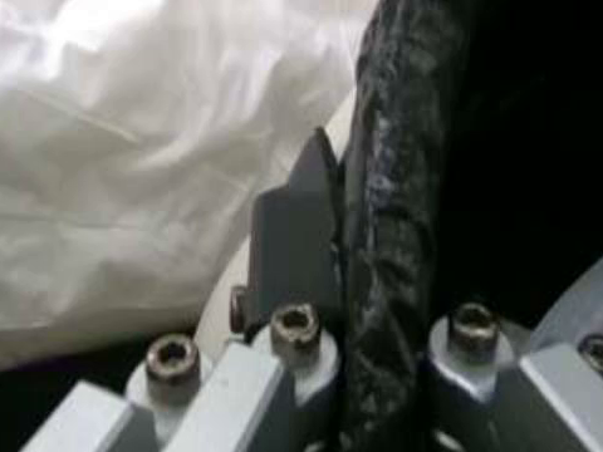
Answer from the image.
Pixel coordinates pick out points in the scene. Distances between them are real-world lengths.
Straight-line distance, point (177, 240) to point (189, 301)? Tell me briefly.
Close to 1.5 in.

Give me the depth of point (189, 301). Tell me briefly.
It's about 16.4 in away.

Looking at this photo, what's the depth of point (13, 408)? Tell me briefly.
Close to 15.8 in.

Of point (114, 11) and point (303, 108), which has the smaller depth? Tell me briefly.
point (114, 11)

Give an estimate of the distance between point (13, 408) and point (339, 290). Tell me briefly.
Looks like 14.6 in.

